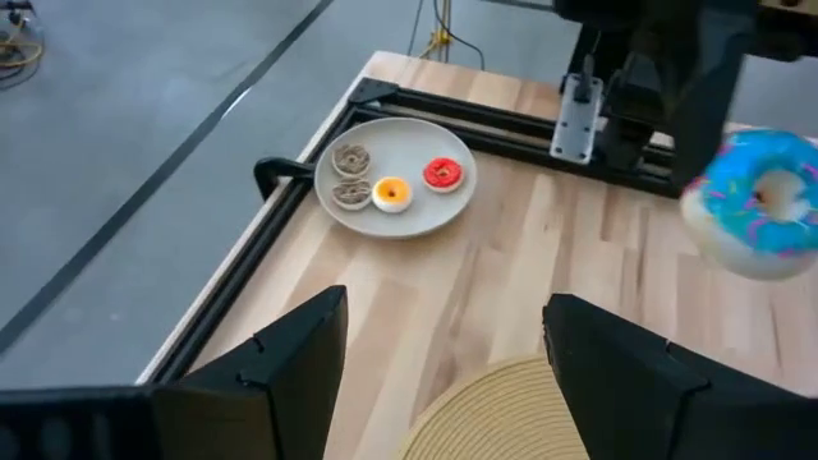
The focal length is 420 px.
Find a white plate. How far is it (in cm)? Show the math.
Location: (404, 142)
Edge pixels: (316, 177), (476, 177)
Apparent size = 476 - 316 = 160 px
Actual size ~ 19.7 cm
Distance from the camera = focal length * actual size / apparent size = 420 * 19.7 / 160 = 51.7 cm
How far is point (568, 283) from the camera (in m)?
0.452
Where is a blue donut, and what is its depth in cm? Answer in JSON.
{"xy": [762, 151], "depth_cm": 12.8}
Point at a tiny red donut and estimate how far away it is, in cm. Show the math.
Location: (441, 171)
Edge pixels: (423, 173), (462, 173)
Apparent size = 462 - 423 = 39 px
Actual size ~ 4.8 cm
Distance from the camera = focal length * actual size / apparent size = 420 * 4.8 / 39 = 51.7 cm
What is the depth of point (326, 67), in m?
2.152
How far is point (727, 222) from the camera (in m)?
0.126
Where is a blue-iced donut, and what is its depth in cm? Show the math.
Location: (750, 199)
Edge pixels: (749, 130), (749, 276)
Apparent size = 276 - 130 = 146 px
Actual size ~ 4.7 cm
Distance from the camera = focal length * actual size / apparent size = 420 * 4.7 / 146 = 13.5 cm
